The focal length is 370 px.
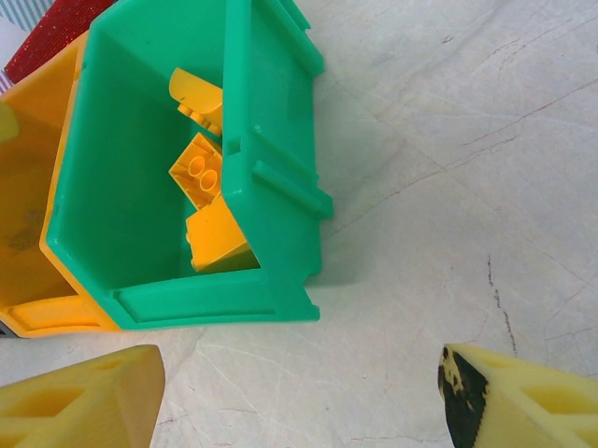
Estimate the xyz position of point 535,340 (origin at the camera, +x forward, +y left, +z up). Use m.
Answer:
(0.131, -0.087, -0.042)

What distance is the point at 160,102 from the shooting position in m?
0.234

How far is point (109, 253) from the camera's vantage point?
0.193m

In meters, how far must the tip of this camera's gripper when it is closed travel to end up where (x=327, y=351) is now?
0.085

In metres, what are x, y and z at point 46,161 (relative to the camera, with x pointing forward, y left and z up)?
(0.287, 0.196, 0.051)

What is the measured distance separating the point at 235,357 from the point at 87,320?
9.7cm

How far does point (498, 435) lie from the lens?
67 millimetres

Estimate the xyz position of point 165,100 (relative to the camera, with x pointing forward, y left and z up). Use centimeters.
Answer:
(23.8, 8.4, 8.2)

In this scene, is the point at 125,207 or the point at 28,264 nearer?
the point at 125,207

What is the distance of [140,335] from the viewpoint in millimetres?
245

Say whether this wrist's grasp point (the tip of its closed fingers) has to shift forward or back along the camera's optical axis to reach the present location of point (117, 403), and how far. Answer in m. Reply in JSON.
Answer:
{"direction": "back", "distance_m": 0.021}

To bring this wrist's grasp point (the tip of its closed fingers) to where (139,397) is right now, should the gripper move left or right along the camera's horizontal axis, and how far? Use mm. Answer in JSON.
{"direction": "left", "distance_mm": 36}

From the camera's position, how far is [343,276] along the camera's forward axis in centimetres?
17.8

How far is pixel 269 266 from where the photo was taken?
0.138m

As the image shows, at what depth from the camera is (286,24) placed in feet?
0.579

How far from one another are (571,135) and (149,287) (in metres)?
0.194

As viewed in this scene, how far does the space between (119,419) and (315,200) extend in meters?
0.115

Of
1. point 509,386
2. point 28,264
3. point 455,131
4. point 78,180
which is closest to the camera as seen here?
point 509,386

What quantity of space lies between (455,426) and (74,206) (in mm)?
186

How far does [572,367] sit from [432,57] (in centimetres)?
14.7

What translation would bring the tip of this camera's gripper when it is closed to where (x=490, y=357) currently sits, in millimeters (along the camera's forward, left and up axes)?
(-12, -42, 6)

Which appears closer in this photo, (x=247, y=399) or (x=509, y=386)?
(x=509, y=386)

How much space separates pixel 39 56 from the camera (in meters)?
0.425

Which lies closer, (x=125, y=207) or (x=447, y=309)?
(x=447, y=309)

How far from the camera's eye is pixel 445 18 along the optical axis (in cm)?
18.4

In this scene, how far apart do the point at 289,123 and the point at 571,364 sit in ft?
0.482

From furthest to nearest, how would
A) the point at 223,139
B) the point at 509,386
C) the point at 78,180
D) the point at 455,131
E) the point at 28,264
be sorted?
1. the point at 28,264
2. the point at 78,180
3. the point at 455,131
4. the point at 223,139
5. the point at 509,386
